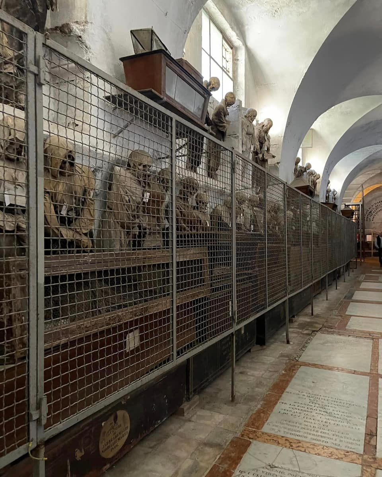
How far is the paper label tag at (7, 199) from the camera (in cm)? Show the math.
Endpoints: (6, 191), (7, 206)
True size ≈ 7.3 cm
Size in pixels = √((7 − 6)² + (206 − 191)²) = 15 px
Focal length ≈ 370 px
Depth = focal length × true size ÷ size in pixels = 370 × 7.3 ÷ 15 = 180.1 cm
